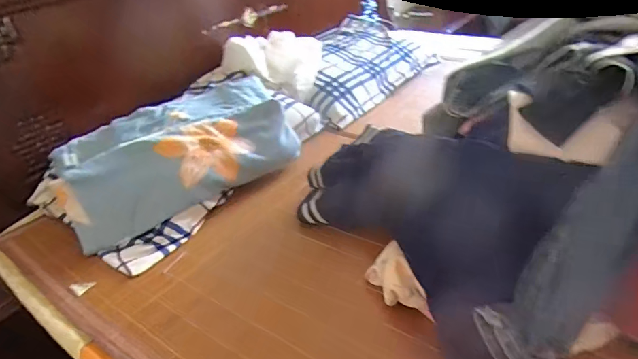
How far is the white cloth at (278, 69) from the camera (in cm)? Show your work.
Edges: (223, 47), (318, 71)
Physical span ≈ 28.1 cm
Apparent span = √((318 − 223)² + (71 − 47)²) = 98 px
Focal length ≈ 430 px
Depth = focal length × physical span / apparent span = 430 × 28.1 / 98 = 123.3 cm
